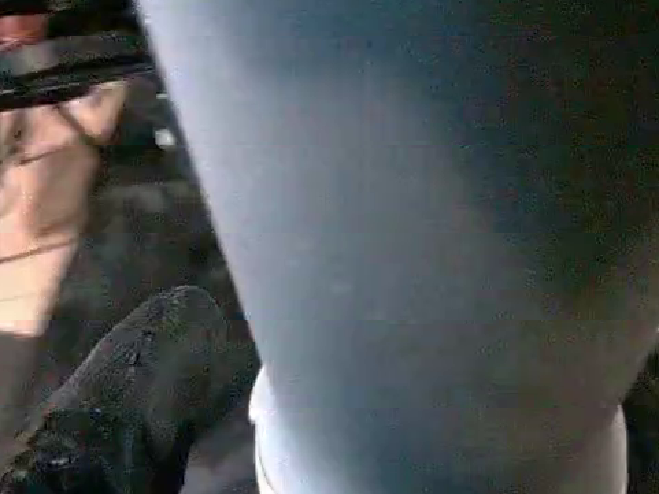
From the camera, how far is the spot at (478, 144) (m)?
Maybe 0.04 meters.

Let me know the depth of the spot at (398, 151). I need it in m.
Close to 0.04 meters.

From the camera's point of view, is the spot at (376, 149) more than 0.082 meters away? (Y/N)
N

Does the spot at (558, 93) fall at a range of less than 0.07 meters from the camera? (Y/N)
Y

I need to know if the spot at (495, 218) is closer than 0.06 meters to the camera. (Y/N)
Y

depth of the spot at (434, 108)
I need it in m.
0.04 meters.

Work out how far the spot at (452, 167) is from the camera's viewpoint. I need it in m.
Close to 0.04 meters.

